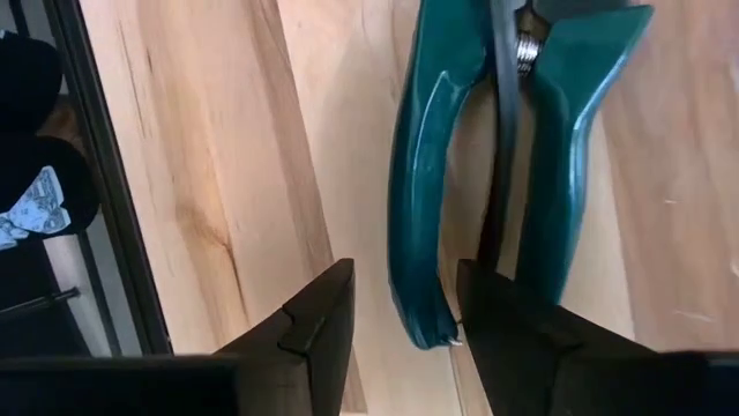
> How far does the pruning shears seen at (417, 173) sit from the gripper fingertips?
3.2 centimeters
